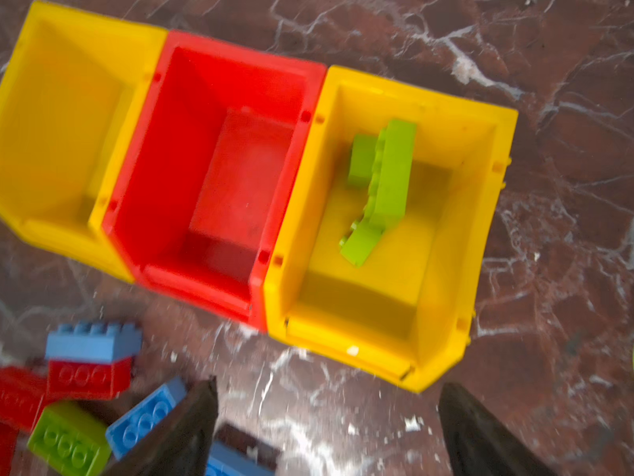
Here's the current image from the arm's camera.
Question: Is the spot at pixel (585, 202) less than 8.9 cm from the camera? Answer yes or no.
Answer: no

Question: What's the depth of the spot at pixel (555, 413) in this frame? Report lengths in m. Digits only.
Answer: 0.204

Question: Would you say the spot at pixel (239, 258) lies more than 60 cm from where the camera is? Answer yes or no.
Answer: no

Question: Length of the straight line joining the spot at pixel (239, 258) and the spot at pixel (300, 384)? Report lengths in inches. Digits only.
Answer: 4.7

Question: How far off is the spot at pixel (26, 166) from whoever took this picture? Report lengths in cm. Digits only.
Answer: 23.2

